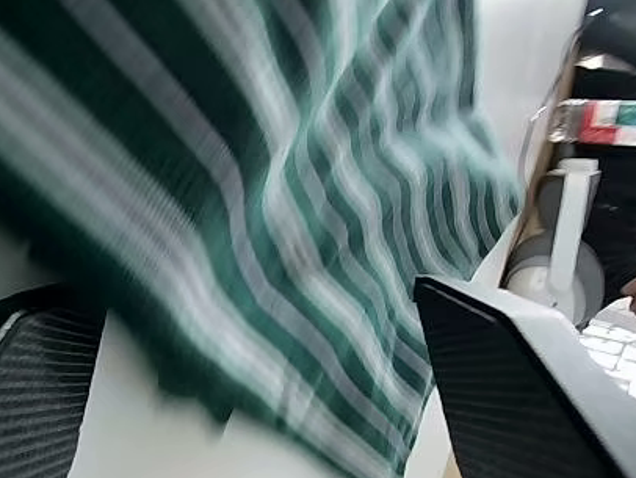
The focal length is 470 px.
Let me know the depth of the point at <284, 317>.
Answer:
Around 13 cm.
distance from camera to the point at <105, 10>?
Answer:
It's 7 cm away.
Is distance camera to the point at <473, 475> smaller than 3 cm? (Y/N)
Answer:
N
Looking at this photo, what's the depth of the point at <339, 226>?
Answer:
15 cm from the camera.
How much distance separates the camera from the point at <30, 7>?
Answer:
Roughly 7 cm.
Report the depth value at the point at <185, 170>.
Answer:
Estimated at 8 cm.
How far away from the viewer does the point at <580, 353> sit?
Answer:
7 cm or so.
